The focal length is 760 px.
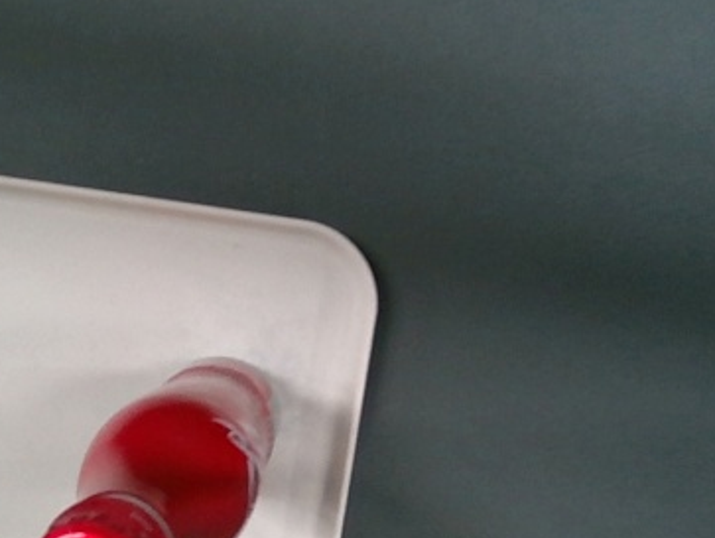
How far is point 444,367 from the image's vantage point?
1.111 ft

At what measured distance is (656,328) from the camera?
0.346 meters

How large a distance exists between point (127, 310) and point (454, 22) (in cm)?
19.1

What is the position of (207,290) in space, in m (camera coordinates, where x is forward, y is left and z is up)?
(0.330, 0.066, -0.010)

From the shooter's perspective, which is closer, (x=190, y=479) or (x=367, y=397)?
(x=190, y=479)

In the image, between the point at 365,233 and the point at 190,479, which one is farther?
the point at 365,233

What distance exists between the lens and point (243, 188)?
334mm

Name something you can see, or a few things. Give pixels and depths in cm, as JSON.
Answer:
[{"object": "tabletop", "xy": [609, 217], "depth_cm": 34.6}]

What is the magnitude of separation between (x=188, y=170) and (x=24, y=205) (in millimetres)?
75

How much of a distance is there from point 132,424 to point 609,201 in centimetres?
23.0

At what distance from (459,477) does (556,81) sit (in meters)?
0.178

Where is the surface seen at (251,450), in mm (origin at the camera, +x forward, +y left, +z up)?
(234, 33, -57)

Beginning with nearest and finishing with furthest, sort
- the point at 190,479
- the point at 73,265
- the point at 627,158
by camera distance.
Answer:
the point at 190,479
the point at 73,265
the point at 627,158

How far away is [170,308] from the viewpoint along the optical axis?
329mm

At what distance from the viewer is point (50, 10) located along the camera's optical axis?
0.329m

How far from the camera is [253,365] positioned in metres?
0.330

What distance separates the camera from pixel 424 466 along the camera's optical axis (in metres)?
0.337

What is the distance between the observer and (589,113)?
347 millimetres
